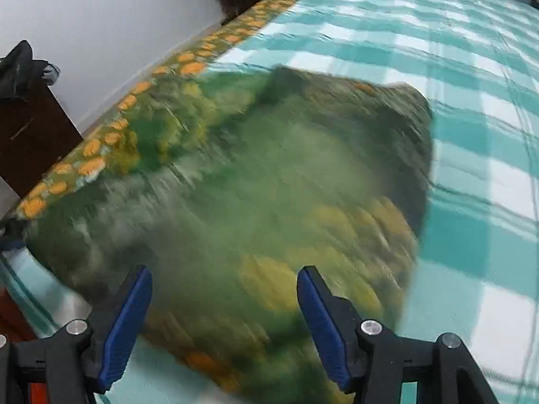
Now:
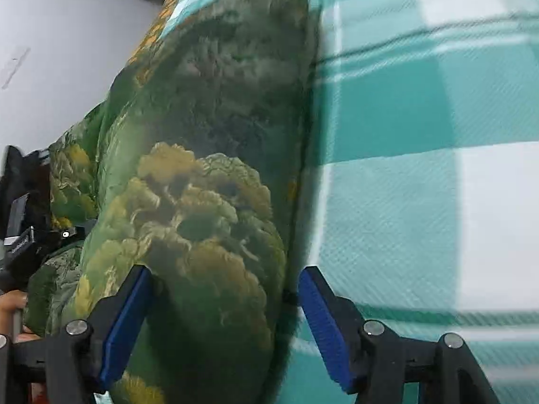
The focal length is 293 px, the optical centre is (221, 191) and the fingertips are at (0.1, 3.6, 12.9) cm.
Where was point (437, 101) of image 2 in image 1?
[481, 248]
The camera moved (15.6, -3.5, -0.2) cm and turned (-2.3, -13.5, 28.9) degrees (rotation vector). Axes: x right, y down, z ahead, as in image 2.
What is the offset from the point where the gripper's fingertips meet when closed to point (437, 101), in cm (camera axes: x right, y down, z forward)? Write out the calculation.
Same point in image 1: (481, 248)
Lens distortion: too large to triangulate
Estimated depth: about 13.2 cm
Right of the camera: about 12.8 cm
Down from the camera: about -5.4 cm
Offset = (right, down, depth) - fingertips = (12.8, -5.4, 13.2) - (0.1, 3.6, 12.9) = (12.7, -9.0, 0.3) cm
Between the fingers? no
